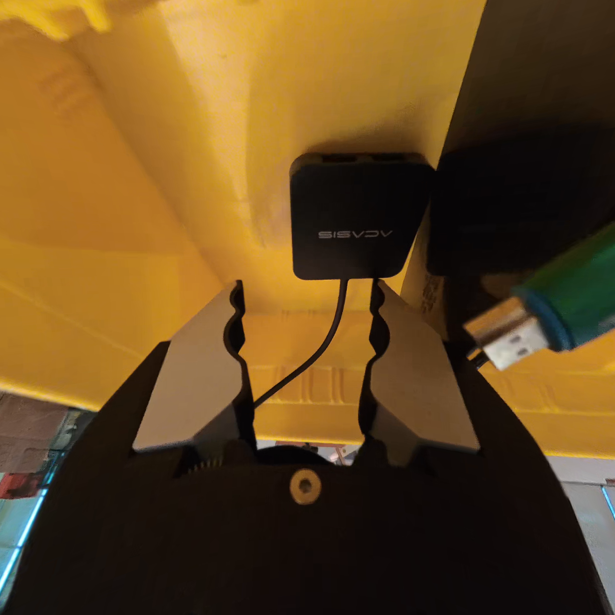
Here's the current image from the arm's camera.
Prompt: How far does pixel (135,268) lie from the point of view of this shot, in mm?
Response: 117

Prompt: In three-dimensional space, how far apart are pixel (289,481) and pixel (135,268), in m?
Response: 0.112

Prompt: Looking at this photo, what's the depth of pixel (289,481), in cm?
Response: 5.0

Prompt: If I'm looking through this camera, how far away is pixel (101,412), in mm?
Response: 67

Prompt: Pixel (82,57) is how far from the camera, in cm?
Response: 8.8

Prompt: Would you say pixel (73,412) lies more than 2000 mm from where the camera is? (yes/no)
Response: yes

